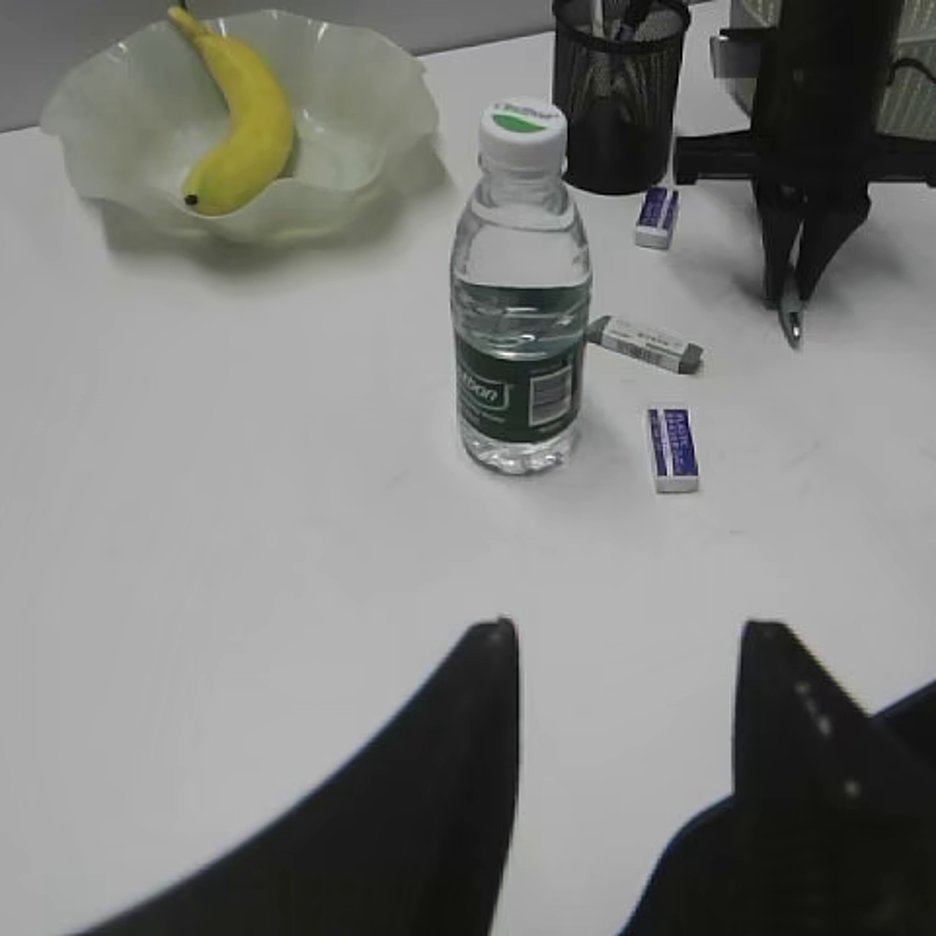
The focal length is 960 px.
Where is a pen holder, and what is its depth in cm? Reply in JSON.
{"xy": [615, 86], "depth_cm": 55.4}
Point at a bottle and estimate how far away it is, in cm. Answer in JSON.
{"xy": [519, 272], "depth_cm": 36.6}
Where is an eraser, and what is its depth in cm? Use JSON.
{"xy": [675, 468], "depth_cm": 44.6}
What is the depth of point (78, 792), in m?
0.340
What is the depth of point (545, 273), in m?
0.369
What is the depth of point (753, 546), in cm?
43.1
